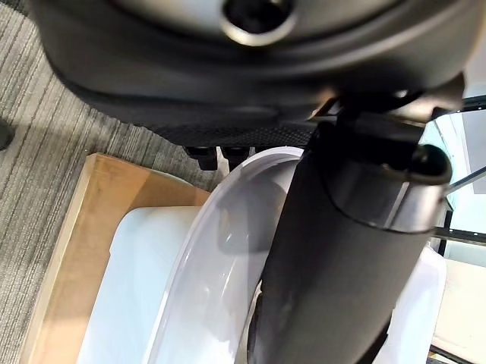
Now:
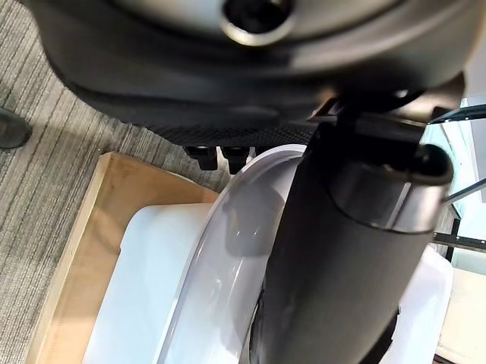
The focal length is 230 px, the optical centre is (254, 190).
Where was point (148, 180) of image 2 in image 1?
[137, 180]
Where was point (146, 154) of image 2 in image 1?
[135, 154]
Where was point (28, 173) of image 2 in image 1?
[12, 176]
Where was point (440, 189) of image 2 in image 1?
[438, 188]
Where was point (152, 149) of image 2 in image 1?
[141, 148]
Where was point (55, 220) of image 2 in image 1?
[43, 224]
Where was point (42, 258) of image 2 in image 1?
[30, 264]
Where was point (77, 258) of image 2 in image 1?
[65, 264]
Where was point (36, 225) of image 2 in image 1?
[23, 230]
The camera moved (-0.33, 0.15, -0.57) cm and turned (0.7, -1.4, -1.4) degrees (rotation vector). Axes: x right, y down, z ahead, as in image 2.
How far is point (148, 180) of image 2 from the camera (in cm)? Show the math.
In image 1: (137, 180)
Lens distortion: small
Corrected for the turn = (137, 180) rotated by (-0.7, 1.4, 1.4) degrees = (144, 180)
Shift in x = 144 − 148 = -4 px, too small to triangulate
Depth by eye ≈ 37.3 cm
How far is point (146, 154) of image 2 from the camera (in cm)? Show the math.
In image 1: (135, 154)
Lens distortion: small
Corrected for the turn = (135, 154) rotated by (-0.7, 1.4, 1.4) degrees = (143, 155)
Shift in x = 143 − 146 = -3 px, too small to triangulate
Depth by eye ≈ 49.2 cm
